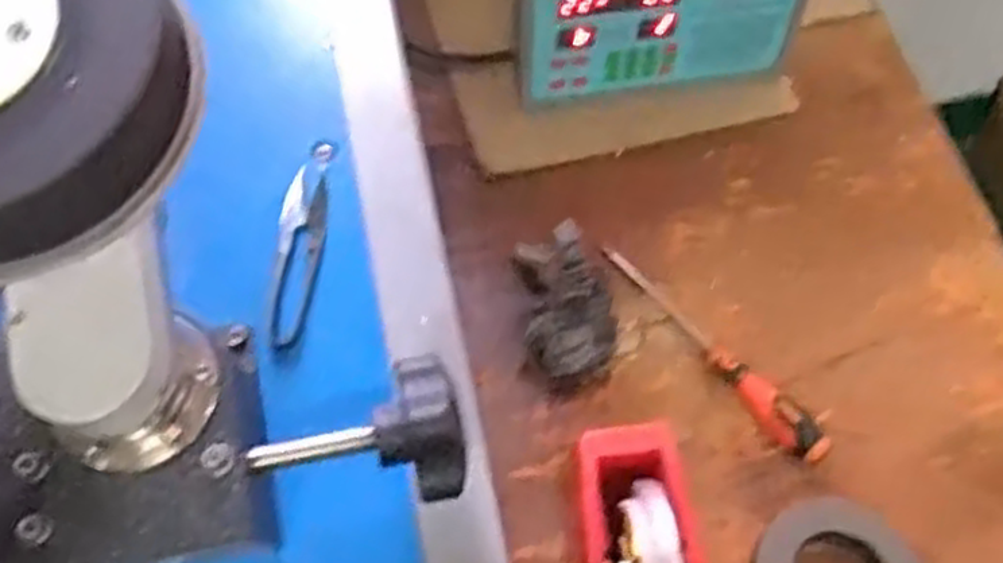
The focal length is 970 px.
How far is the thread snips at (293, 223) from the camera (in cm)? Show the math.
Opposite edges: (310, 163), (287, 349)
Physical span across the view ≈ 10.0 cm
Span in the image = √((310 − 287)² + (349 − 163)²) = 187 px
Distance = focal length × physical span / span in the image = 970 × 10.0 / 187 = 51.9 cm
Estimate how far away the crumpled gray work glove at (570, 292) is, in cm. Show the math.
Opposite edges: (561, 222), (601, 378)
Physical span across the view ≈ 11.8 cm
Span in the image = √((601 − 561)² + (378 − 222)²) = 161 px
Distance = focal length × physical span / span in the image = 970 × 11.8 / 161 = 71.1 cm
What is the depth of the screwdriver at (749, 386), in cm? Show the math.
Opposite edges: (602, 253), (830, 444)
Physical span across the view ≈ 21.7 cm
Span in the image = √((830 − 602)² + (444 − 253)²) = 297 px
Distance = focal length × physical span / span in the image = 970 × 21.7 / 297 = 70.9 cm
